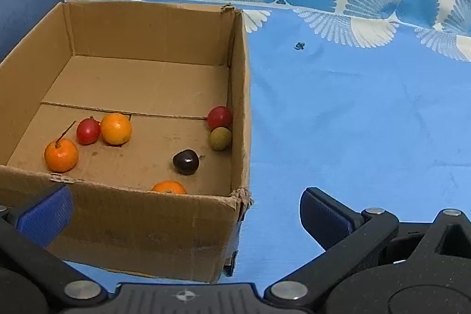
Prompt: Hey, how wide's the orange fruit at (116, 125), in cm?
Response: Something like 3.7 centimetres.

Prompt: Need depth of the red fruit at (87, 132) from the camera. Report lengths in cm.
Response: 41.7 centimetres.

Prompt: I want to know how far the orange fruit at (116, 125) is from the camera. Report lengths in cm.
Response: I'd estimate 41.5 centimetres.

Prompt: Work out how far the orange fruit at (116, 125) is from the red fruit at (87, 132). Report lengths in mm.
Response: About 38 millimetres, straight-line.

